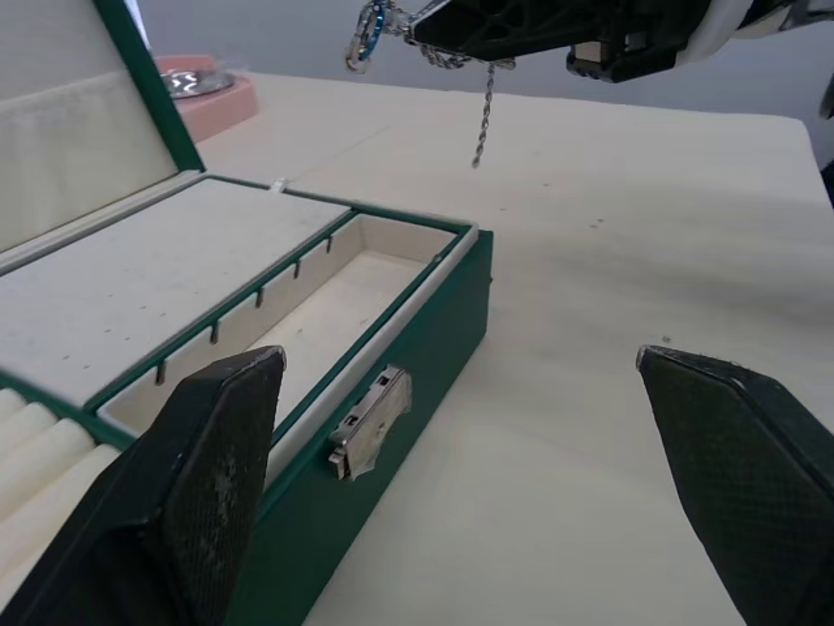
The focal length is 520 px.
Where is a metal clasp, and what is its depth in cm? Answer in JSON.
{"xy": [360, 433], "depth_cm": 13.8}
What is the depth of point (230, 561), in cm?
7.1
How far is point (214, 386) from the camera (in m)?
0.073
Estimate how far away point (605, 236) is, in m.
0.330
